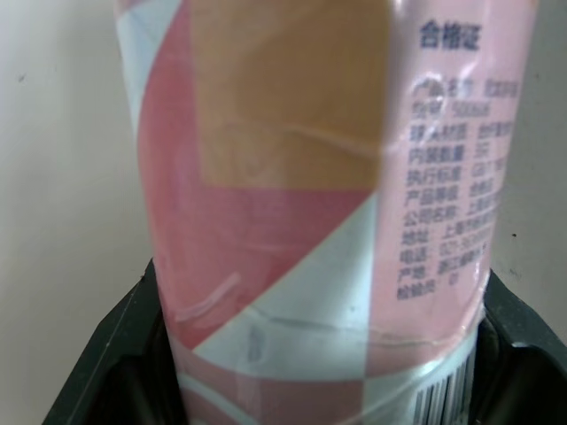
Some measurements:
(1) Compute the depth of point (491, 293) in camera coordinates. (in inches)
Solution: 2.7 inches
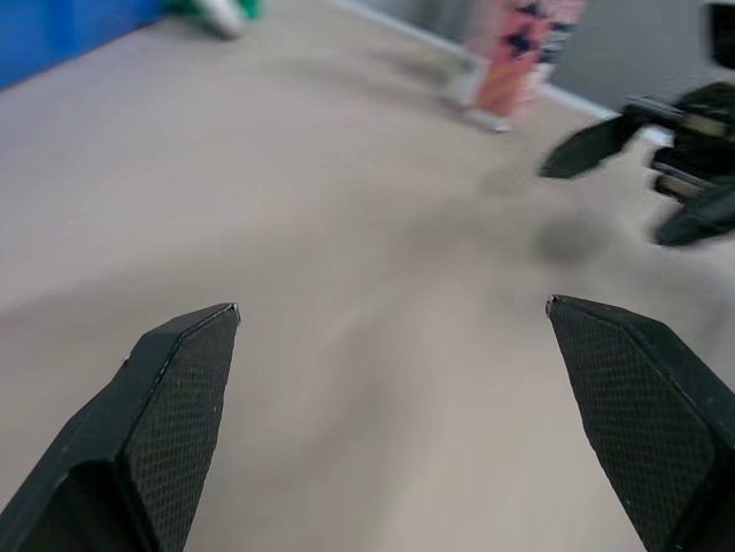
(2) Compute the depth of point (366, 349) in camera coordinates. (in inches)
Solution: 6.1 inches
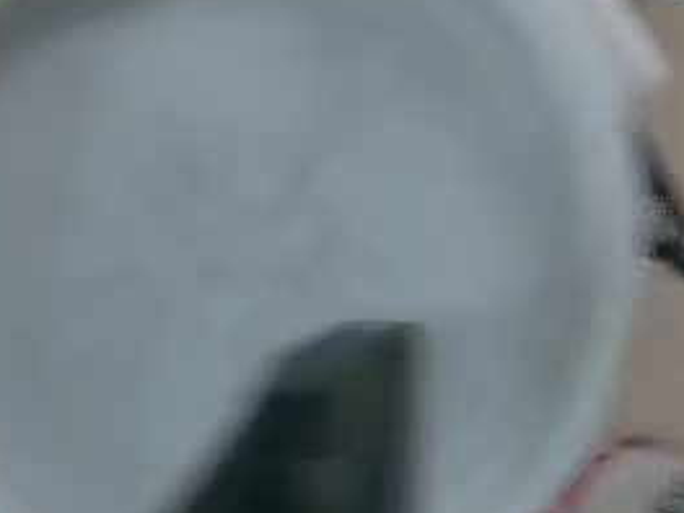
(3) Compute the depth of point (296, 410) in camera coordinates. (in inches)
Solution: 2.9 inches
